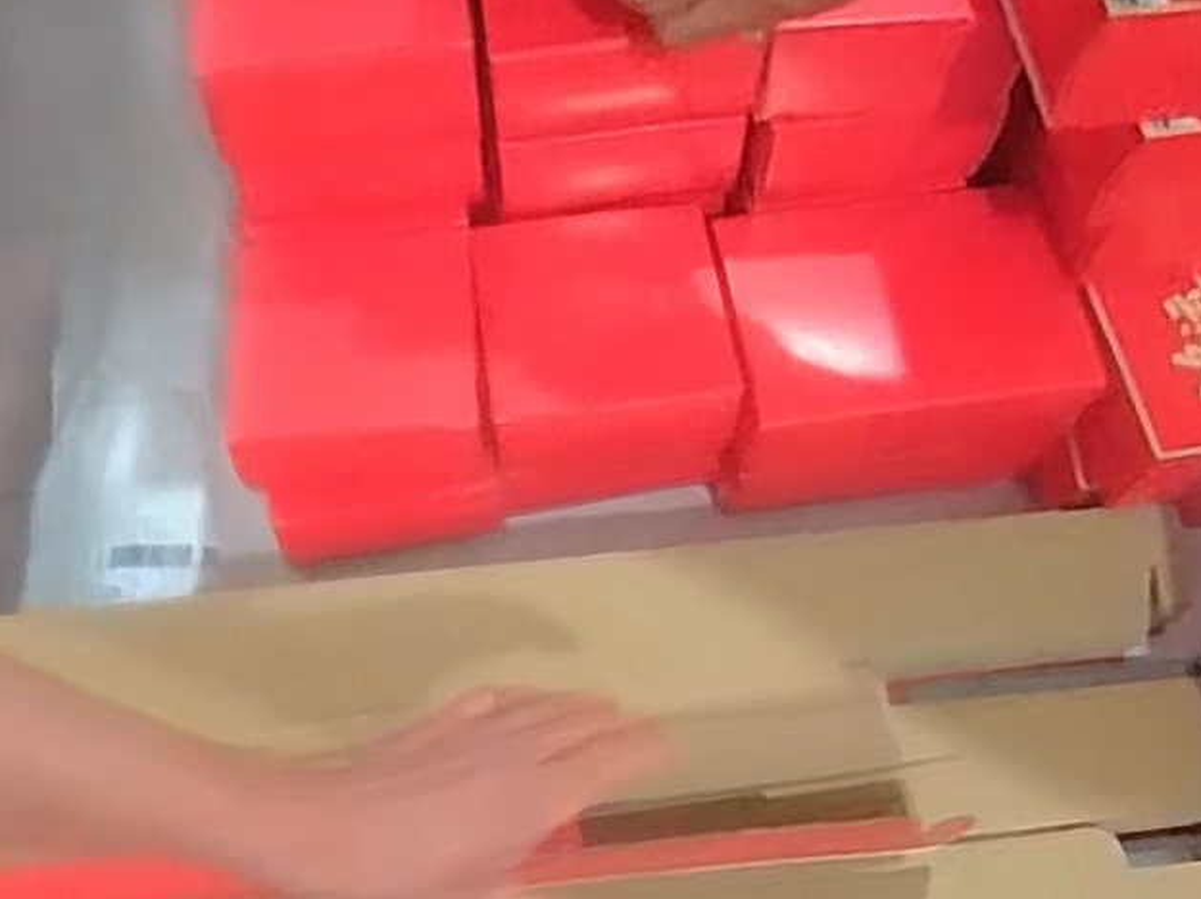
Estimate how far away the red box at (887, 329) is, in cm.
62.2
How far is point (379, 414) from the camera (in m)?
0.557
